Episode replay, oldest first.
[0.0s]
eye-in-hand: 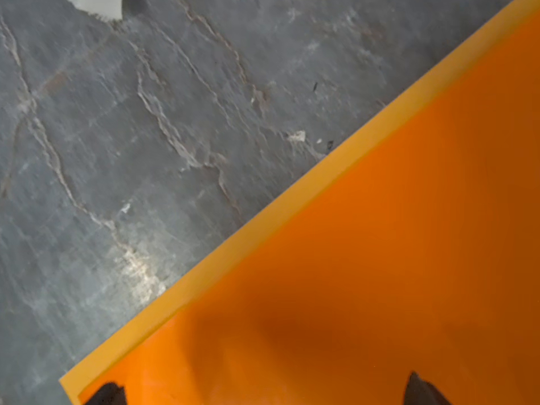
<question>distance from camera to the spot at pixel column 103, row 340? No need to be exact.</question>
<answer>136 millimeters</answer>
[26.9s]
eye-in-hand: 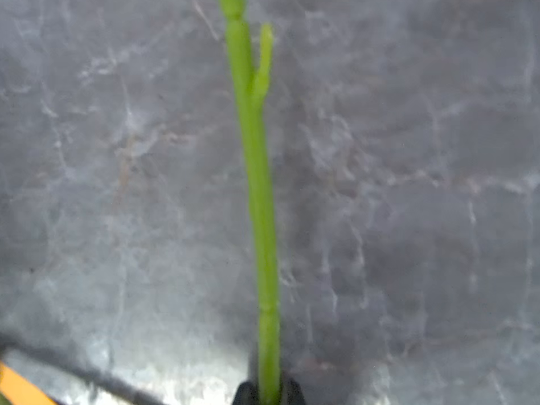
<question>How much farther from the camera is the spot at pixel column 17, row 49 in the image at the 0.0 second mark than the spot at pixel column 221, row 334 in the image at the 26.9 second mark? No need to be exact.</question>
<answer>35 millimeters</answer>
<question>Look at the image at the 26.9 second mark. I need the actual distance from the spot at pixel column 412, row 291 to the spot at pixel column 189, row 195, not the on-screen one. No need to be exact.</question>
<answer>56 millimeters</answer>
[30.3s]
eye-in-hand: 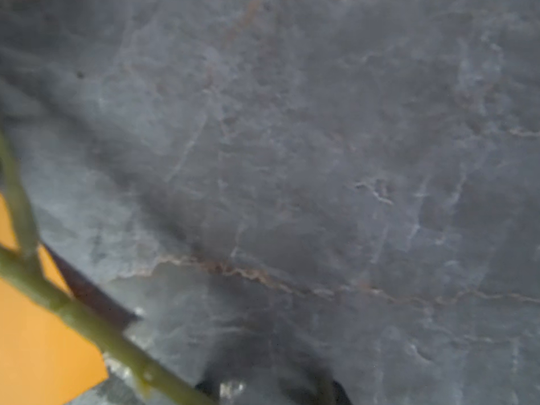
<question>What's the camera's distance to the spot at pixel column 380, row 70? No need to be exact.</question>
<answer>81 millimeters</answer>
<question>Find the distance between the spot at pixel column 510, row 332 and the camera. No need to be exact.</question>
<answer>98 millimeters</answer>
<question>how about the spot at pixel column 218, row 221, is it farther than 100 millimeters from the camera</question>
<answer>no</answer>
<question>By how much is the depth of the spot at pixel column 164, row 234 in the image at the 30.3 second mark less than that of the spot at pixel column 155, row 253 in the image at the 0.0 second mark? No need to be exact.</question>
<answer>47 millimeters</answer>
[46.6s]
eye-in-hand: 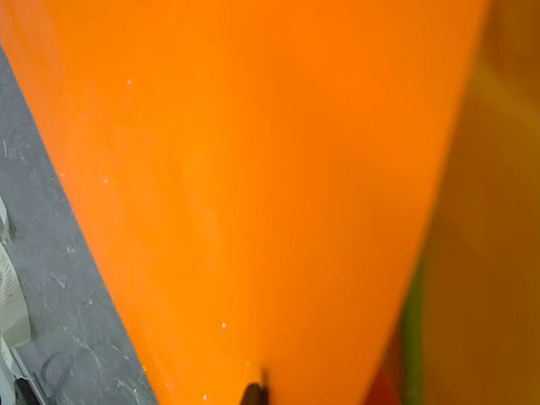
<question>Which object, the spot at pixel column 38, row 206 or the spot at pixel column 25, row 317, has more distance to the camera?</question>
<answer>the spot at pixel column 25, row 317</answer>
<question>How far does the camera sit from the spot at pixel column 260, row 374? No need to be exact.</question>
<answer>116 millimeters</answer>
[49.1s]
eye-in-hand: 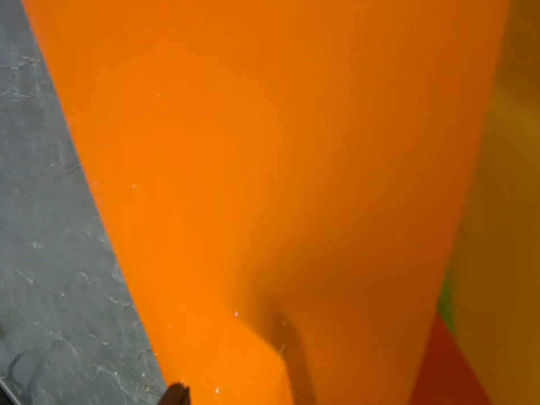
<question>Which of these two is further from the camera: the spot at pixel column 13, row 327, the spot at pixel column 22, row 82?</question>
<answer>the spot at pixel column 13, row 327</answer>
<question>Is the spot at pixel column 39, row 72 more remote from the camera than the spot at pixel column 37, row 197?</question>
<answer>no</answer>
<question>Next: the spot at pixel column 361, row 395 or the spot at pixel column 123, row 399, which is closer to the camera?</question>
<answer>the spot at pixel column 361, row 395</answer>
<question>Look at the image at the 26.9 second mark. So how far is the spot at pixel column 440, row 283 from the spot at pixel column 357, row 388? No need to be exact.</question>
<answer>32 millimeters</answer>
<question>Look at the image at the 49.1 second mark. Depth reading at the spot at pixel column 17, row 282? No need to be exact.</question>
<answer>326 millimeters</answer>
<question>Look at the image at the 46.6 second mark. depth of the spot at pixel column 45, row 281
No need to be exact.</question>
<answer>339 millimeters</answer>
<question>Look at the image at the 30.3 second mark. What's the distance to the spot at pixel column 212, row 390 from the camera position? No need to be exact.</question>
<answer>97 millimeters</answer>
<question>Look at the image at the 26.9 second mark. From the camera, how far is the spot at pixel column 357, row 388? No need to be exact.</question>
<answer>97 millimeters</answer>
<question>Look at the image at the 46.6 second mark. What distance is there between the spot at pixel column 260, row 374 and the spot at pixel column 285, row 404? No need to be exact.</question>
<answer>33 millimeters</answer>
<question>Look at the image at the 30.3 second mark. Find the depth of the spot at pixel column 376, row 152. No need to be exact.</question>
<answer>85 millimeters</answer>
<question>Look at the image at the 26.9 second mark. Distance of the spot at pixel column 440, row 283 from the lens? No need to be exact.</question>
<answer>89 millimeters</answer>
